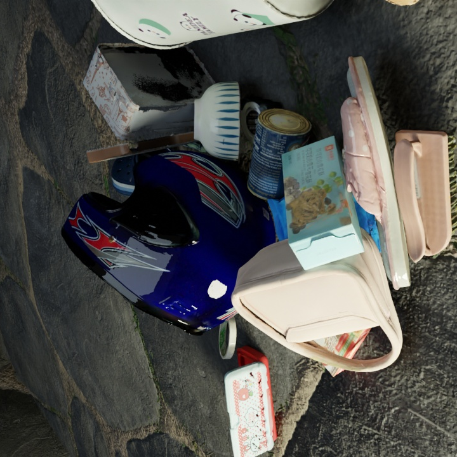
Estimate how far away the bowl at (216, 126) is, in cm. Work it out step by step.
Opposite edges: (219, 82), (219, 158)
Real size across the line of sight ≈ 11.3 cm
Apparent size = 158 − 82 = 76 px
Focal length ≈ 580 px
Distance from the camera = focal length × real size / apparent size = 580 × 11.3 / 76 = 86.2 cm
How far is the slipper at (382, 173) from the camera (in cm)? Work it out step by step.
Opposite edges: (356, 57), (403, 287)
Real size across the line of sight ≈ 27.2 cm
Apparent size = √((403 − 356)² + (287 − 57)²) = 235 px
Distance from the camera = focal length × real size / apparent size = 580 × 27.2 / 235 = 67.1 cm
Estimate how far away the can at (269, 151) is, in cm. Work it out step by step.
Opposite edges: (289, 110), (255, 195)
Real size across the line of sight ≈ 12.8 cm
Apparent size = √((289 − 255)² + (195 − 110)²) = 92 px
Distance from the camera = focal length × real size / apparent size = 580 × 12.8 / 92 = 80.7 cm
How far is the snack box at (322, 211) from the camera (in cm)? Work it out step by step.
Opposite edges: (298, 147), (333, 262)
Real size across the line of sight ≈ 14.4 cm
Apparent size = √((333 − 298)² + (262 − 147)²) = 120 px
Distance from the camera = focal length × real size / apparent size = 580 × 14.4 / 120 = 69.6 cm
